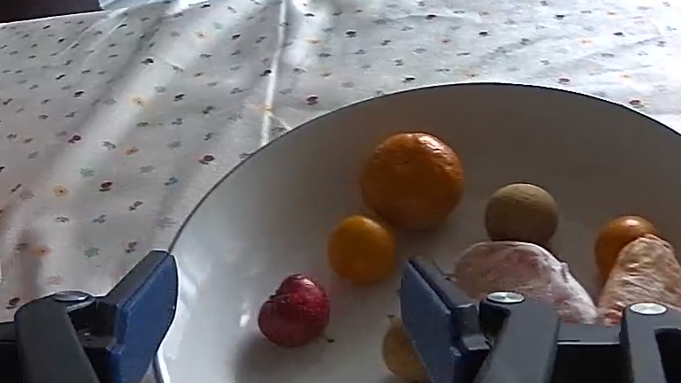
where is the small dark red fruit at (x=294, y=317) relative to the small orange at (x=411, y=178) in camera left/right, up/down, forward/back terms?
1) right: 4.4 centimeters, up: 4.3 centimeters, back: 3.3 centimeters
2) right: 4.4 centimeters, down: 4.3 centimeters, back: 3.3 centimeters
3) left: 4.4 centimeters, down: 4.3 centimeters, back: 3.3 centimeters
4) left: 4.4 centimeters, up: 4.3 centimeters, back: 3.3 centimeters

3

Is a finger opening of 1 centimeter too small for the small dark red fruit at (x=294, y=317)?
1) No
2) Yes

2

